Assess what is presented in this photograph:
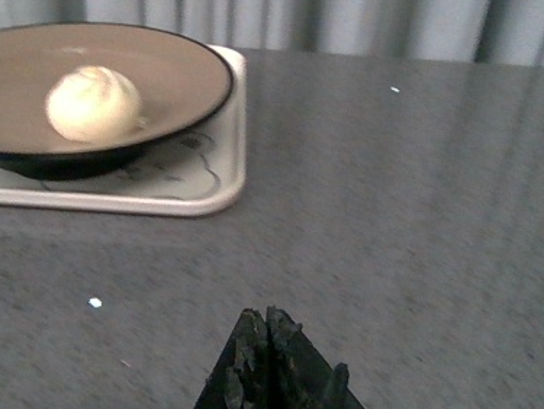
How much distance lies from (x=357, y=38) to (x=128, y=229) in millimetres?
371

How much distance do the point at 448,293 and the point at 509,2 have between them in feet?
1.338

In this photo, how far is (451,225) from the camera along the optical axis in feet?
1.215

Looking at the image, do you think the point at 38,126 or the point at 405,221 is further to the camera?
the point at 38,126

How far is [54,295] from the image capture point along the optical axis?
280 mm

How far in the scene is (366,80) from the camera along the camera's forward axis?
0.580 m

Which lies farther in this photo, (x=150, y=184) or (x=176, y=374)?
(x=150, y=184)

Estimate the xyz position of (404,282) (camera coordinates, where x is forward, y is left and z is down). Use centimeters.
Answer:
(31.9, -6.9, 4.1)

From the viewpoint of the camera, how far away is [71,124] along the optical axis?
34.9 cm

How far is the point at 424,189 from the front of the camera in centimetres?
40.4

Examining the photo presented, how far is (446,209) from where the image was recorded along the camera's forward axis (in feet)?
1.262

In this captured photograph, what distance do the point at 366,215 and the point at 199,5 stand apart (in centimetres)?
31.8

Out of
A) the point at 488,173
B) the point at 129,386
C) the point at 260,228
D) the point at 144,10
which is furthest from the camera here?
the point at 144,10

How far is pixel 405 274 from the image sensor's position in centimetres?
32.4

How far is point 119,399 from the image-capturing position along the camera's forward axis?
233 millimetres

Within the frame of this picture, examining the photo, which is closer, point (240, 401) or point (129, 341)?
point (240, 401)

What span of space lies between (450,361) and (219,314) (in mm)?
108

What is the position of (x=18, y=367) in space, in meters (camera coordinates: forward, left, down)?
(0.240, 0.110, 0.071)

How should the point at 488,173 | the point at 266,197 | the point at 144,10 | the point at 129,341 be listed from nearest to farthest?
1. the point at 129,341
2. the point at 266,197
3. the point at 488,173
4. the point at 144,10

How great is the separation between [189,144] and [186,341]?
18.9cm

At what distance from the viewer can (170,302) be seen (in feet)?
0.936

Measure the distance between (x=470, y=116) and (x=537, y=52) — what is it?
0.535 ft

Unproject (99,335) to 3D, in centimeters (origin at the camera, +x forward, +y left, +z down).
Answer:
(26.1, 8.0, 6.1)
